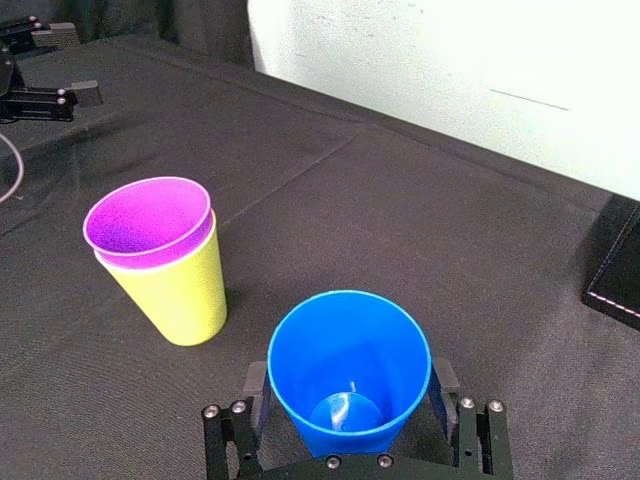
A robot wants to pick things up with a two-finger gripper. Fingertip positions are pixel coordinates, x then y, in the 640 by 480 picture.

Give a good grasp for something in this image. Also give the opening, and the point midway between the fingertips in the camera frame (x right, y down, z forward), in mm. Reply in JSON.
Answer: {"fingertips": [[86, 282], [236, 226]], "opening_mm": 85, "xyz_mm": [-90, 4, 223]}

